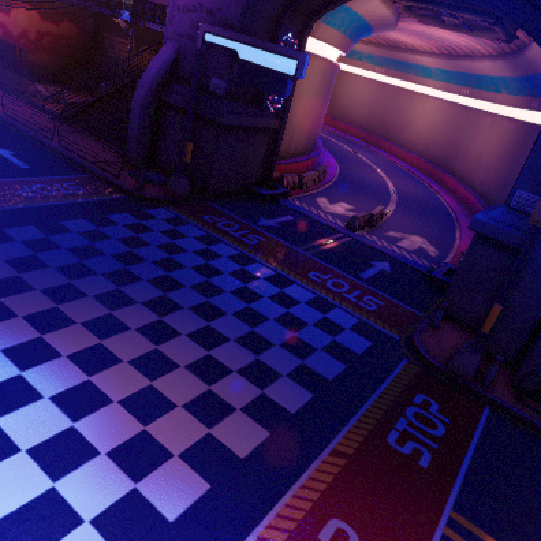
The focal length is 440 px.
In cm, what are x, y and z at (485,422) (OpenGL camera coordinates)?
(585, -413, -1145)

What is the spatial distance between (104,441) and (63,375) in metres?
2.05

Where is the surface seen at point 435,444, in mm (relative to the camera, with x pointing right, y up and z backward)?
(3991, -4204, -10272)

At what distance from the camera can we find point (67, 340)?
1057 centimetres

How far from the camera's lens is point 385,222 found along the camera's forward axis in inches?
1044

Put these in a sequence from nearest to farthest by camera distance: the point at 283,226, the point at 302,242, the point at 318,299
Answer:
the point at 318,299 → the point at 302,242 → the point at 283,226

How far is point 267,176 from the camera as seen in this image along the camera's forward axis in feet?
85.2

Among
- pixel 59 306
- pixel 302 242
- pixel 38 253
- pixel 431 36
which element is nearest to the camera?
pixel 59 306

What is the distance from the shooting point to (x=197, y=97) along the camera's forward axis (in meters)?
21.2

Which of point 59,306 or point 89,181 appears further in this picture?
point 89,181

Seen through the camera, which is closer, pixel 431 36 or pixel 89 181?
pixel 89 181

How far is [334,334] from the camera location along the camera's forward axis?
44.7 feet

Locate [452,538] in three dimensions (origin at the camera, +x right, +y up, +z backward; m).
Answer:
(3.50, -5.14, -8.11)

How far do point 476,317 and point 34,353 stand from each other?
13.9 m

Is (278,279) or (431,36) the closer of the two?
(278,279)

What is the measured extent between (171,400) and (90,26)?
126ft

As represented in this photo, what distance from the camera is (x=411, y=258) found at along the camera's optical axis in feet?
71.3

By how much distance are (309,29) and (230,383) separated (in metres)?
19.5

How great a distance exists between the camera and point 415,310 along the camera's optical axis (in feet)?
54.2

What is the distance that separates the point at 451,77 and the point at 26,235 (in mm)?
43144

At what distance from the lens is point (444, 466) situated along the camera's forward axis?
382 inches

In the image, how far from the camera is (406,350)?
13.8 meters

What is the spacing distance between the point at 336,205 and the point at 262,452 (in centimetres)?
2011
